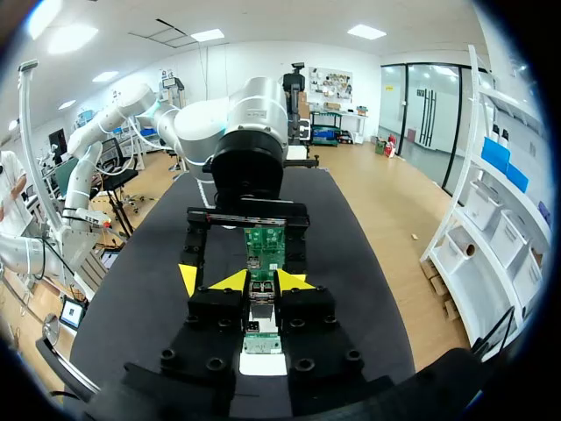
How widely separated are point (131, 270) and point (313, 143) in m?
3.650

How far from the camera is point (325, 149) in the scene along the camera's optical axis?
339.3cm

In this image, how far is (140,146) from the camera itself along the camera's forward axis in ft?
12.362

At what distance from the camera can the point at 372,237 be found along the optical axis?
55.99 inches

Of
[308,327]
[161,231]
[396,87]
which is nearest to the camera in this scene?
[308,327]

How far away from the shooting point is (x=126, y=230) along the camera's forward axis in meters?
1.403

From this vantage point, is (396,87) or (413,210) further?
(396,87)

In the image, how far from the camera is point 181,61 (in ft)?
8.987

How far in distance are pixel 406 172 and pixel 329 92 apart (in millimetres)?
2250

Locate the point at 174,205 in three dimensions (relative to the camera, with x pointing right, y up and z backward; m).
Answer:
(-0.328, -0.005, -0.588)

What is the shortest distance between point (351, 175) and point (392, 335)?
2.483m

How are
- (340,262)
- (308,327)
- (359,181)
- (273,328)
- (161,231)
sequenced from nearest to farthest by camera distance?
(308,327)
(273,328)
(340,262)
(161,231)
(359,181)

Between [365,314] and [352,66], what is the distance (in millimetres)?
4494

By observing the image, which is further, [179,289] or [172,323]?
[179,289]

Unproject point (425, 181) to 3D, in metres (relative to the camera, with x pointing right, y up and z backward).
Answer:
(2.714, 0.401, -2.337)

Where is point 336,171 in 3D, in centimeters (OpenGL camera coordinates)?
(97.4, 47.5, -253.6)

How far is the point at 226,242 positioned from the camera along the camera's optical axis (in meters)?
0.444

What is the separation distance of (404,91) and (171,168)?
4930mm

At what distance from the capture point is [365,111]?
344.0 centimetres

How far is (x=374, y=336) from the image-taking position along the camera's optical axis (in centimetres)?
22.2

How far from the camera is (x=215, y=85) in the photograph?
10.094ft

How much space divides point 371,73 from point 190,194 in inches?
181.34

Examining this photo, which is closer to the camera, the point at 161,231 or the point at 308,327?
the point at 308,327
